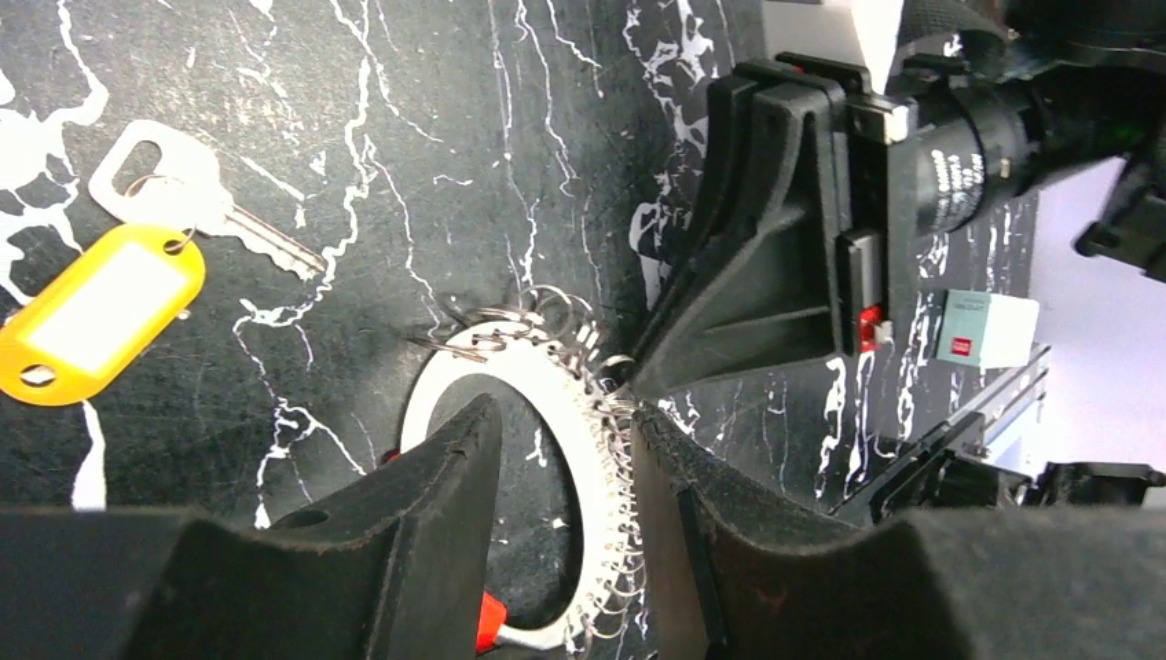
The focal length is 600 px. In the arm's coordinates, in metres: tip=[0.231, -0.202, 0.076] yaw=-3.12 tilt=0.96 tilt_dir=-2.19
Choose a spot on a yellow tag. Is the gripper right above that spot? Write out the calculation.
Yellow tag: pixel (74, 337)
Spot straight below the gripper: (447, 367)
Error right in the image ≈ -0.094 m
Error up in the image ≈ 0.020 m
Image right, in the arm's axes = (cos(yaw), sin(yaw)) = (cos(-3.12), sin(-3.12)) = (-1.000, -0.022)
Image up, in the arm's axes = (-sin(yaw), cos(yaw)) = (0.022, -1.000)
Move = error right · image right + error up · image up = -0.094 · (-1.000, -0.022) + 0.020 · (0.022, -1.000) = (0.094, -0.018) m
New position = tip + move = (0.231, -0.202) + (0.094, -0.018) = (0.325, -0.220) m
Length of the move = √(0.094² + (-0.018)²) = 0.096 m
Lined up (within 0.02 m)? 0.096 ≥ 0.02, so no
